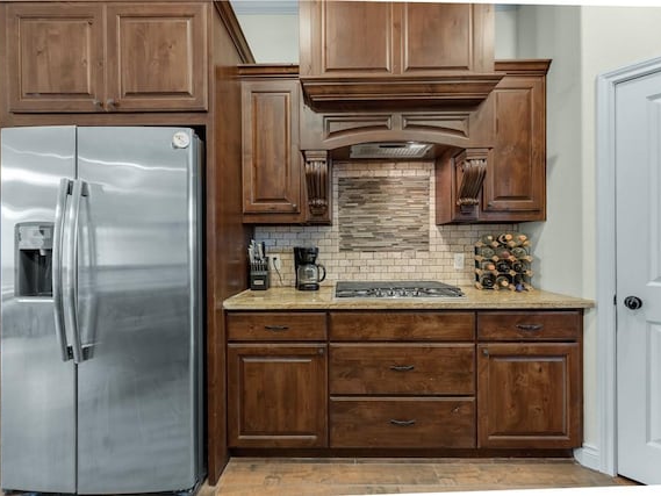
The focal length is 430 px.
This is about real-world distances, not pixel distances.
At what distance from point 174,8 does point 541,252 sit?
2.59 m

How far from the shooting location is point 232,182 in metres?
2.61

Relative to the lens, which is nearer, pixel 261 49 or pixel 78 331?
pixel 78 331

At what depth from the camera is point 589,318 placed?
242 centimetres

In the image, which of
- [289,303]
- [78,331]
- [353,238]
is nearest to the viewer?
[78,331]

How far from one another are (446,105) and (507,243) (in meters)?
1.02

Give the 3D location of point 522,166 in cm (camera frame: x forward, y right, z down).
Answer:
(280, 123, -52)

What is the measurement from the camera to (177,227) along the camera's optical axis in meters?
2.07

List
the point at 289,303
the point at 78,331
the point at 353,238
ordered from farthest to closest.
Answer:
1. the point at 353,238
2. the point at 289,303
3. the point at 78,331

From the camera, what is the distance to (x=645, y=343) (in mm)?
2258

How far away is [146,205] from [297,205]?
1046 millimetres

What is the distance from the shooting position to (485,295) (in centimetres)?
267

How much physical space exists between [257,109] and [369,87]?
2.52 ft

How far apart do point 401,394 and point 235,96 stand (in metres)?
2.04

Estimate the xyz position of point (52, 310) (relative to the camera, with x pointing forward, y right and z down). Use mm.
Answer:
(2024, -1330, 300)

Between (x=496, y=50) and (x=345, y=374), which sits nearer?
(x=345, y=374)

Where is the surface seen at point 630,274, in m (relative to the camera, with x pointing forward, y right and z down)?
(2.31, 1.58, 0.14)

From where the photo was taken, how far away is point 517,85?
9.10ft

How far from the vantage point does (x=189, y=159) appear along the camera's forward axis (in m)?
2.08

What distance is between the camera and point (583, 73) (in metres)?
2.45

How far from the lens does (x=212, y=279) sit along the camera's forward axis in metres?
2.20

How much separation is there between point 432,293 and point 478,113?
1166 mm
